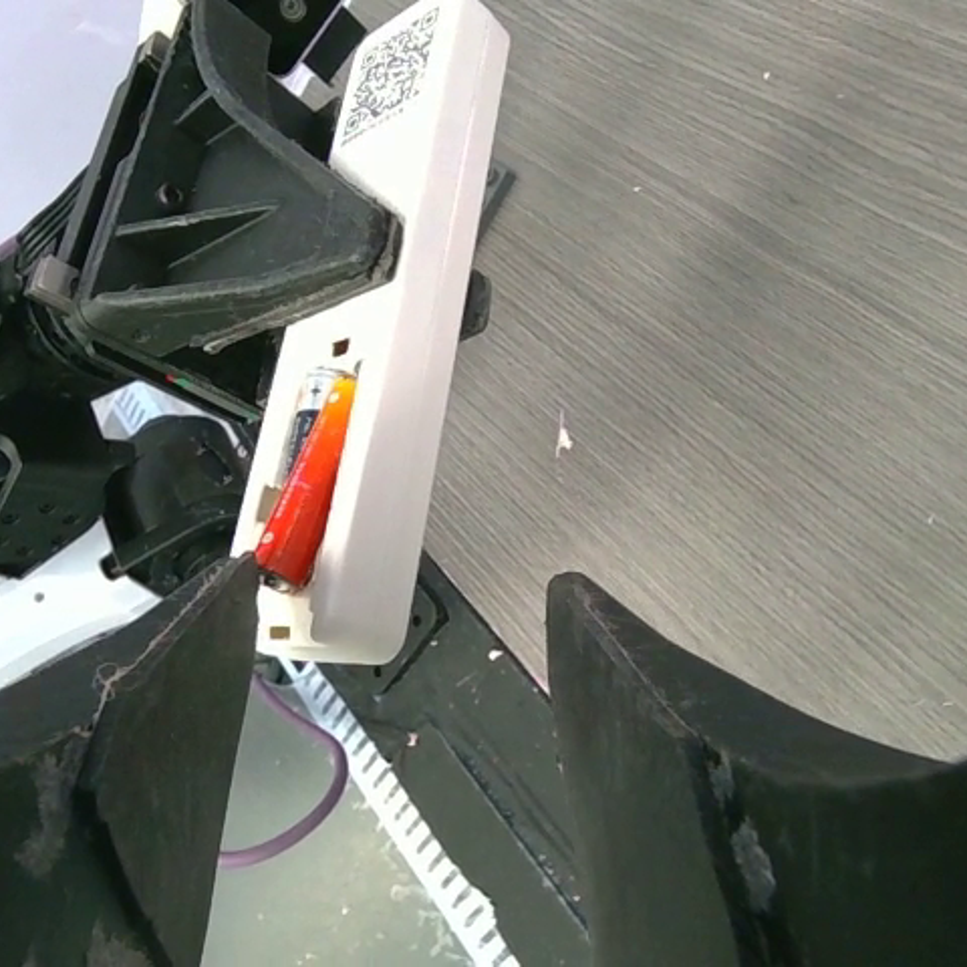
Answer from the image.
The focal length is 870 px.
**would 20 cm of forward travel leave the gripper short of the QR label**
no

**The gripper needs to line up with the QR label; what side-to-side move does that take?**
0.3 cm left

